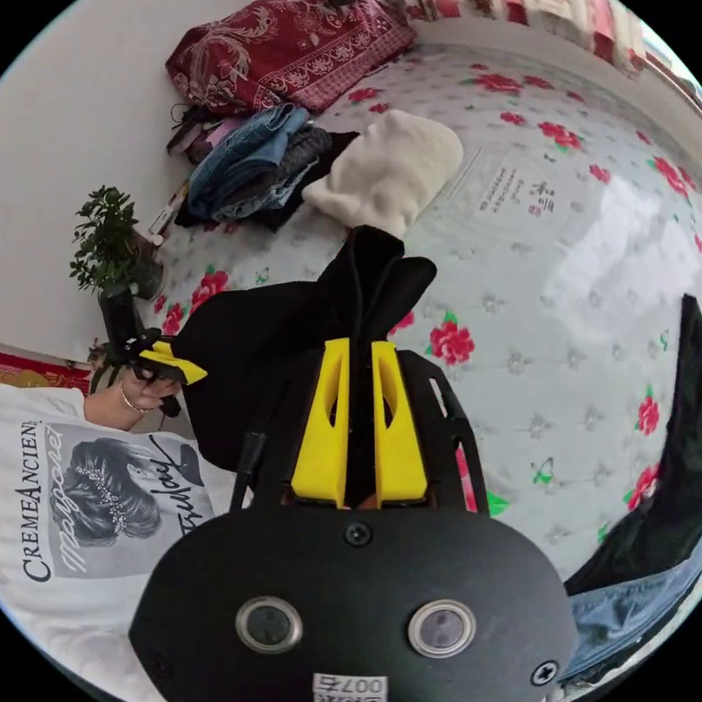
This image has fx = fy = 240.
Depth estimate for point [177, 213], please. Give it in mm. approximately 938 mm
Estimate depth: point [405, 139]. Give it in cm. approximately 39.6 cm
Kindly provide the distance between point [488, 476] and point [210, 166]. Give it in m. approximately 0.886 m
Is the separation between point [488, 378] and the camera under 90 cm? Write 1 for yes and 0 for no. 1
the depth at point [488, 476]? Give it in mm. approximately 355 mm
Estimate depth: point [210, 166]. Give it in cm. approximately 43.4 cm
